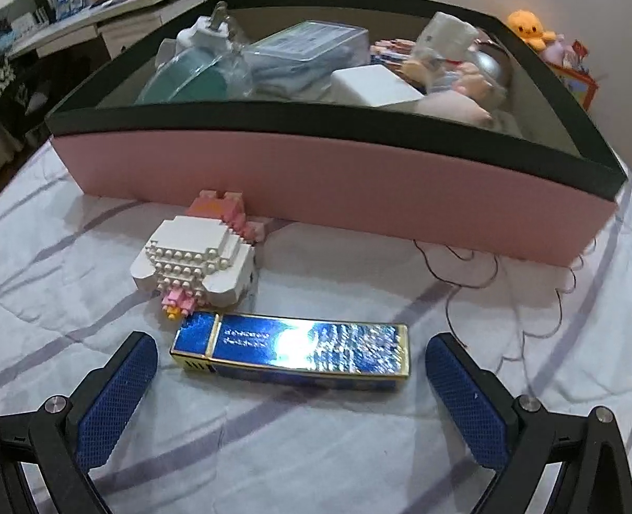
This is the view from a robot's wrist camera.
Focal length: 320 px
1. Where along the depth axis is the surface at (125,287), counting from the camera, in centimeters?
12.3 cm.
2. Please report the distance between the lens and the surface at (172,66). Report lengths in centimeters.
13.3 cm.
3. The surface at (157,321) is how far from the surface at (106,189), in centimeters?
9.1 cm.
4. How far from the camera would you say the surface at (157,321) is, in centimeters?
11.5 cm.
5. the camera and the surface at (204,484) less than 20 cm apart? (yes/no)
Yes.
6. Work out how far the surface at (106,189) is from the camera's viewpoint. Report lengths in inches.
5.9 in.
